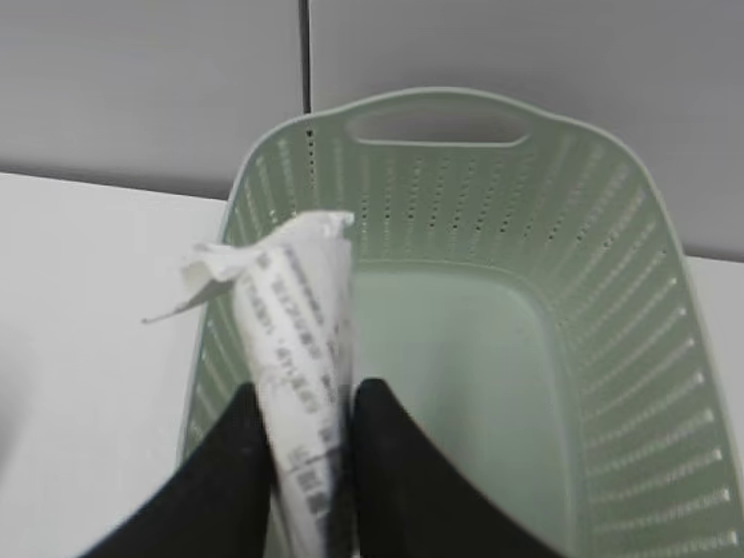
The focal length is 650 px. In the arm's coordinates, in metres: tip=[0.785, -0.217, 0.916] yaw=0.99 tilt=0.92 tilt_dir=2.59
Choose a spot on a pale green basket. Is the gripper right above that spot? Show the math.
Pale green basket: at (638, 335)
Where the gripper would land: (313, 432)
Error right in the picture ~ 0.117 m
Error up in the picture ~ 0.064 m
Picture right, in the arm's axes = (cos(yaw), sin(yaw)) = (cos(0.99), sin(0.99)) = (0.549, 0.836)
Picture up, in the arm's axes = (-sin(yaw), cos(yaw)) = (-0.836, 0.549)
Move = error right * picture right + error up * picture up = 0.117 * (0.549, 0.836) + 0.064 * (-0.836, 0.549) = (0.011, 0.133) m
Goal = tip + move = (0.785, -0.217) + (0.011, 0.133) = (0.796, -0.084) m
Length of the move = sqrt(0.011**2 + 0.133**2) = 0.133 m
Lined up (within 0.02 m)? 0.133 >= 0.02, so no
